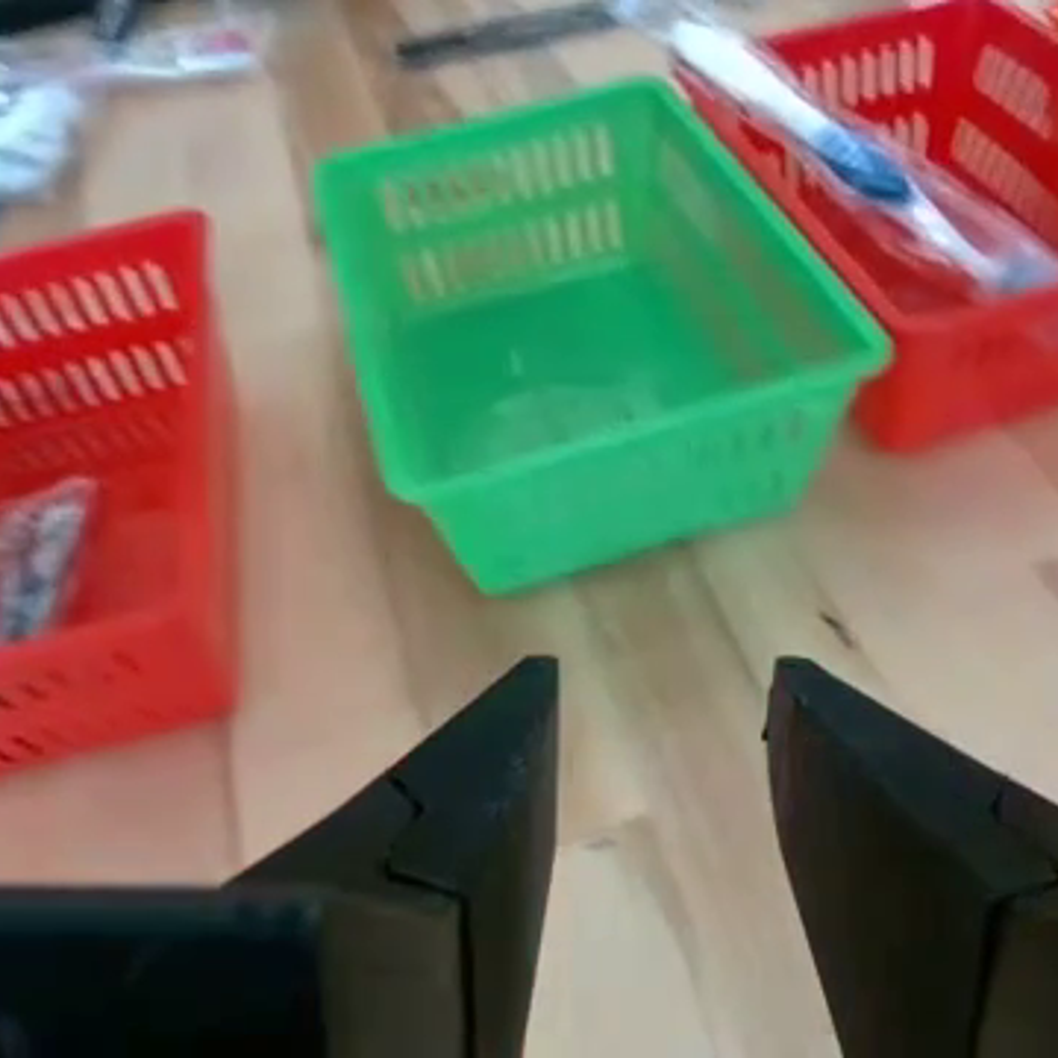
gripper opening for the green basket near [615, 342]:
112mm.
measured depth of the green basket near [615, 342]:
302mm.
